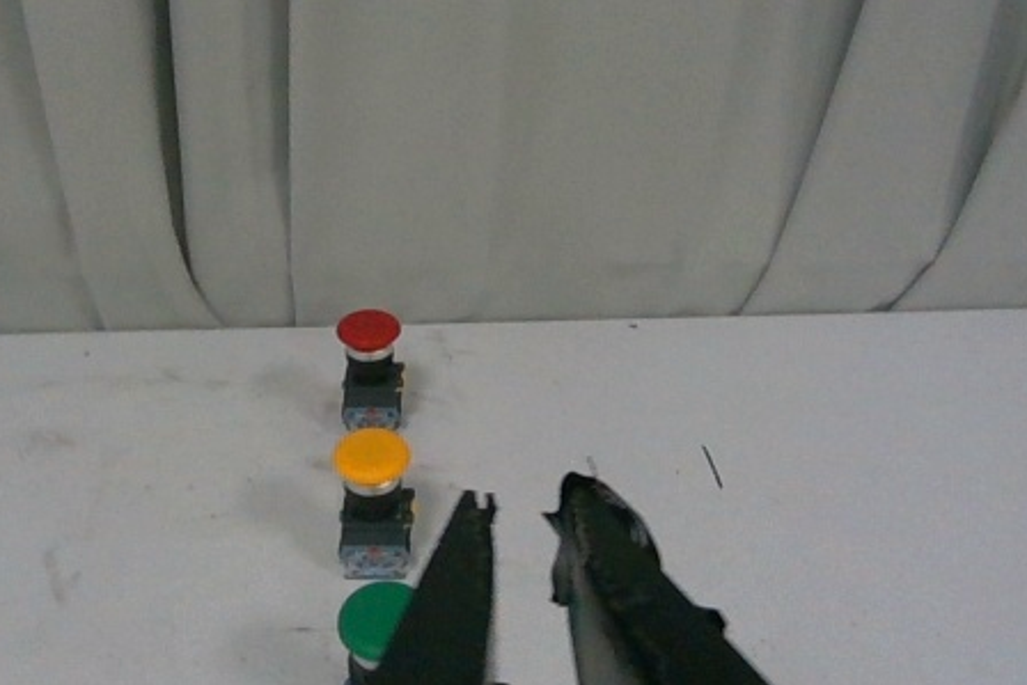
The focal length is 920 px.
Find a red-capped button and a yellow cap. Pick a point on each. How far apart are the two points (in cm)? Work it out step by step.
Red-capped button: at (370, 331), depth ≈ 54.4 cm
Yellow cap: at (370, 457), depth ≈ 44.5 cm
Offset in the image plane ≈ 5.8 cm
Depth offset = 54.4 − 44.5 = 9.9 cm
Total distance = √(offset in the image plane² + depth offset²) = √(5.8² + 9.9²) = 11.5 cm
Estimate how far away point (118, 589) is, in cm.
47.4
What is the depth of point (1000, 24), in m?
0.551
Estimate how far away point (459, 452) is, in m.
0.564
